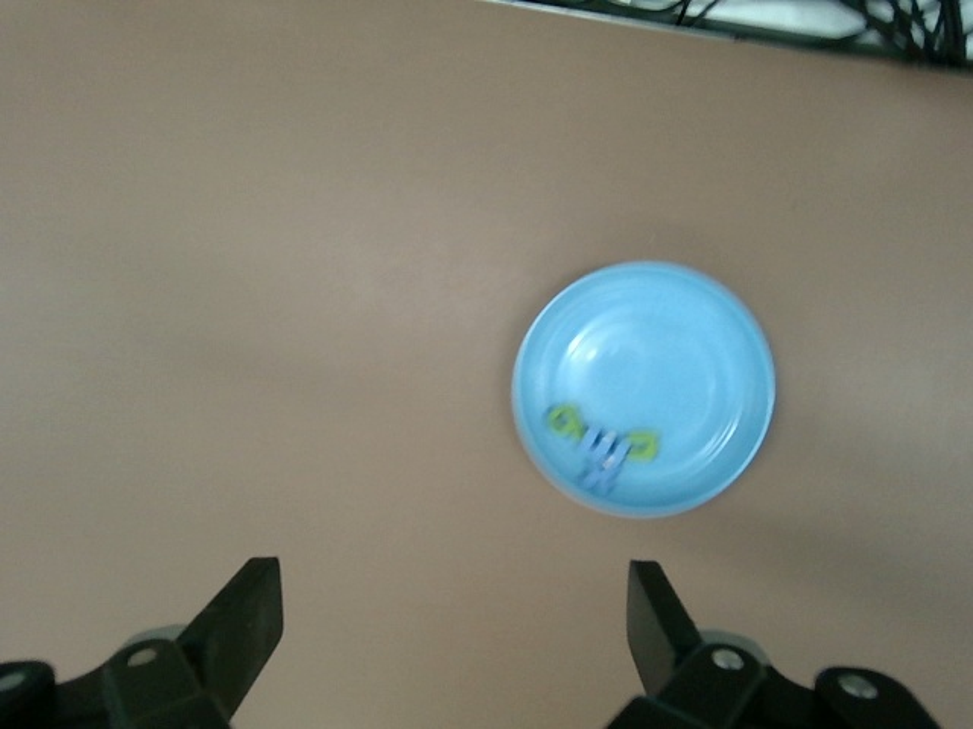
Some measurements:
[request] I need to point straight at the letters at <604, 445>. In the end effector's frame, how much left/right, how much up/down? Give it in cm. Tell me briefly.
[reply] Go 10.4cm to the right and 2.9cm down.
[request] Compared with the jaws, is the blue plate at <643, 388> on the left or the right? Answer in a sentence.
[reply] In this image, the blue plate at <643, 388> sits on the gripper's right.
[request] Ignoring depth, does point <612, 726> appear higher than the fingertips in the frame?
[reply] No.
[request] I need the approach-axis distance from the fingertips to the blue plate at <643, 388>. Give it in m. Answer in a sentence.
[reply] The forward offset of the blue plate at <643, 388> from the gripper's fingertips along the approach axis is 0.327m.
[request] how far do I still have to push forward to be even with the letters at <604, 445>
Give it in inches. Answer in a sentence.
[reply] The forward distance from the fingertips along the tool axis to the letters at <604, 445> is 12.9in.
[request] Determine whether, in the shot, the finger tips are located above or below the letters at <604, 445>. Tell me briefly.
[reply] The finger tips appear below the letters at <604, 445> in the shot.
